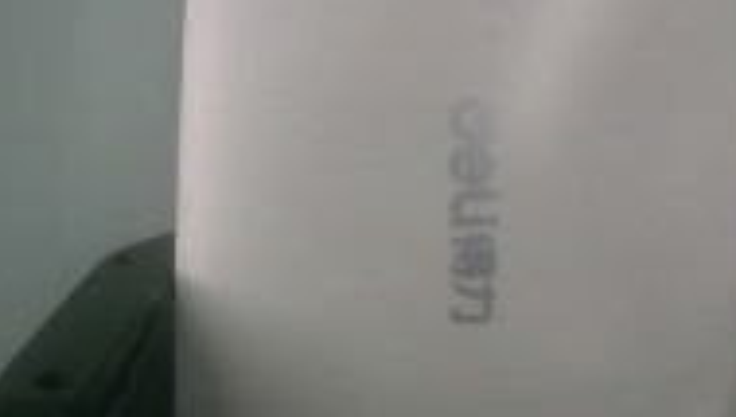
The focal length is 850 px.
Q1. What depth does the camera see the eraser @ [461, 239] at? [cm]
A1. It's roughly 8.6 cm from the lens.

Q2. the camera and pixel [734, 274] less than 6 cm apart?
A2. no

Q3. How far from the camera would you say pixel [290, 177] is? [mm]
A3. About 87 mm from the camera.

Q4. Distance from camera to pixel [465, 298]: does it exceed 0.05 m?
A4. yes

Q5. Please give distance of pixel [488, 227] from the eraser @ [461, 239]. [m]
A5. I get 0.003 m.

